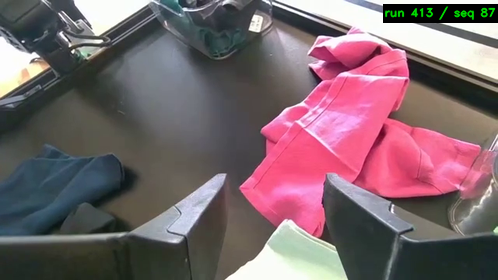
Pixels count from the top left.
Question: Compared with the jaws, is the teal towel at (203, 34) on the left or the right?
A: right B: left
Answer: B

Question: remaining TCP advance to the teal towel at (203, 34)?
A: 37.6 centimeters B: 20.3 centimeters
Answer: A

